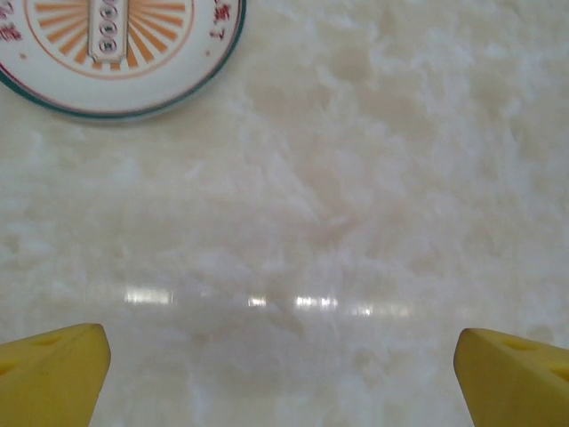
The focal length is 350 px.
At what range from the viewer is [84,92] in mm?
265

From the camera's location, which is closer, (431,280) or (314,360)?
(314,360)

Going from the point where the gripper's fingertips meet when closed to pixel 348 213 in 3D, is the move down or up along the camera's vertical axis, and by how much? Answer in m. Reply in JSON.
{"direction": "up", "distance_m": 0.037}

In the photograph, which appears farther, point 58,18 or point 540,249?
point 540,249

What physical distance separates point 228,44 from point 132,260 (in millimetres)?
180

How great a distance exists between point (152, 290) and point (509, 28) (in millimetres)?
395

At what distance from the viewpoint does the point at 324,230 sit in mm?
274

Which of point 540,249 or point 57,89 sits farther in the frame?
point 540,249

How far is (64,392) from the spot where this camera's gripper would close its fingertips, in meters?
0.052

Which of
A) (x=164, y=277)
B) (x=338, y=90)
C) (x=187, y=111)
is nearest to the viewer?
(x=164, y=277)

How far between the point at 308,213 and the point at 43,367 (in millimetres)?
219

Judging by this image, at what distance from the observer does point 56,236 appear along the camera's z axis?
247 millimetres

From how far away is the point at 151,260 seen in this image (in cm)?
25.3

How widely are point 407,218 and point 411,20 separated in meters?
0.183

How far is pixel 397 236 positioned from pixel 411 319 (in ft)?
0.217

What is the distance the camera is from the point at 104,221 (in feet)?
0.830

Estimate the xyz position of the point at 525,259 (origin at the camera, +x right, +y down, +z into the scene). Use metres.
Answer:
(0.211, 0.037, 0.295)

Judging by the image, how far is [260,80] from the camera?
11.25 inches

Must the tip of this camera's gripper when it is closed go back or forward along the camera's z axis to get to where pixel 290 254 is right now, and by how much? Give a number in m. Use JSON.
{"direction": "forward", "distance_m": 0.174}

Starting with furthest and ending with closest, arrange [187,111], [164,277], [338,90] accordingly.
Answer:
[338,90] → [187,111] → [164,277]

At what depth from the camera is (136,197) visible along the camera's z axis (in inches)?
10.18

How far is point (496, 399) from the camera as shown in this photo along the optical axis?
0.256ft

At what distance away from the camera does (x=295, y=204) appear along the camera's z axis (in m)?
0.274

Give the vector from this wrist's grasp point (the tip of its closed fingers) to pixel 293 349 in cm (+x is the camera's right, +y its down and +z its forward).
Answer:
(1.0, 6.4, 16.4)

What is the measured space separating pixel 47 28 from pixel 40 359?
0.294m

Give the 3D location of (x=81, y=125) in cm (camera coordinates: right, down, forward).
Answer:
(-14.8, -6.8, 26.1)

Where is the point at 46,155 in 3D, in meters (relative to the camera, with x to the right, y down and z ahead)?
(-0.170, -0.045, 0.254)
